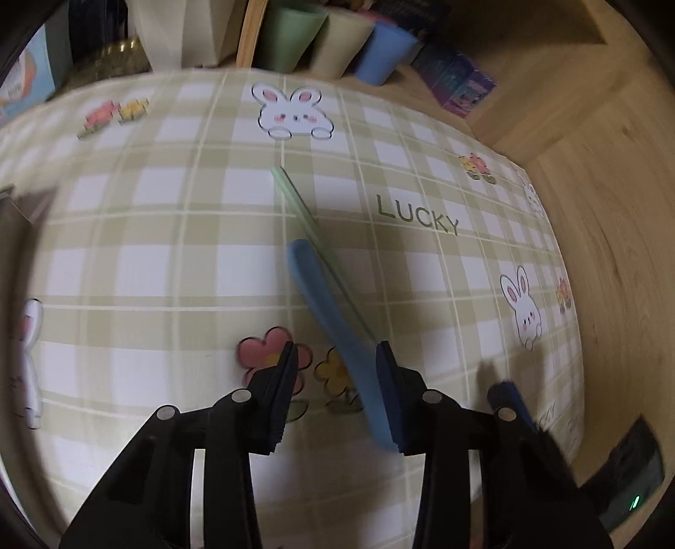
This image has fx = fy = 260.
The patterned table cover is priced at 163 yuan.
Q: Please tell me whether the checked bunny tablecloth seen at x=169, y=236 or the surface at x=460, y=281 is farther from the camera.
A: The surface at x=460, y=281
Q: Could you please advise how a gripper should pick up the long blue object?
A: Close the jaws gently across its narrow width, taking care not to catch the thin green stick lying beside it.
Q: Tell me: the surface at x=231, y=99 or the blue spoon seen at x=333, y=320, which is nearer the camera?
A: The blue spoon seen at x=333, y=320
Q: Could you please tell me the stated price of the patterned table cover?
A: The stated price is 163 yuan.
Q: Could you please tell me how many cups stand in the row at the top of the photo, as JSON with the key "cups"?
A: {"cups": 3}
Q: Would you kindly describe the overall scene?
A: A black gripper reaches over a table covered with a checked cloth decorated with cartoon rabbits and flowers. Two long, slender objects lie on the cloth, and various containers stand along the far edge. A wooden surface is visible on the right.
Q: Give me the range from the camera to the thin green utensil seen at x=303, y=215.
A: Roughly 16.7 cm
